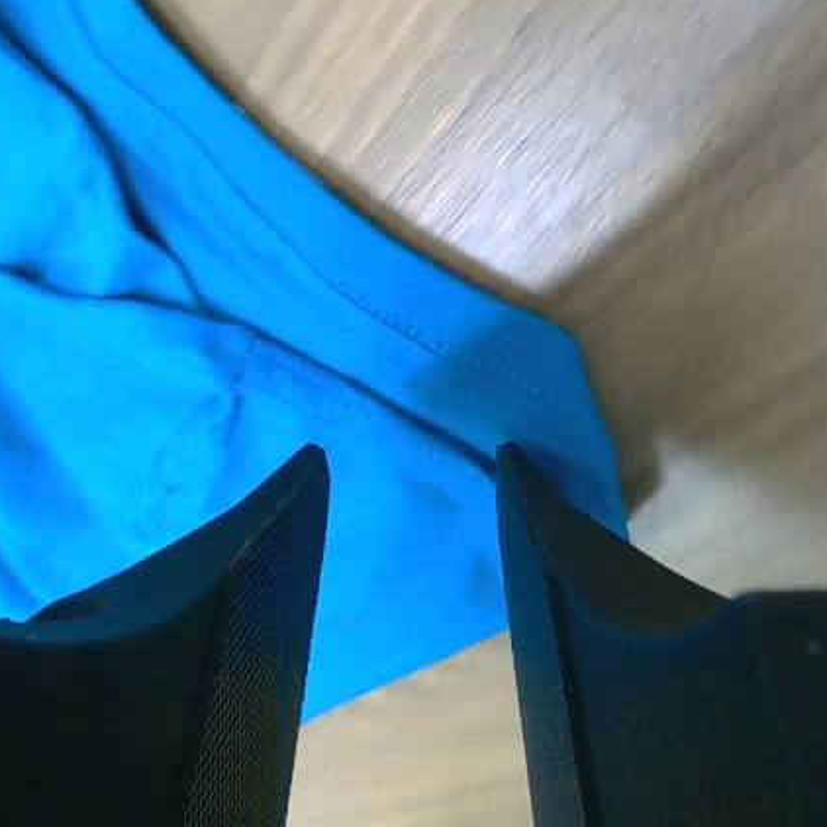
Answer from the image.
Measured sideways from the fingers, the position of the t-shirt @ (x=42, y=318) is 10.6 cm to the left.
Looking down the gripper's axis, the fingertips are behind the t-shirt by 6.8 cm.
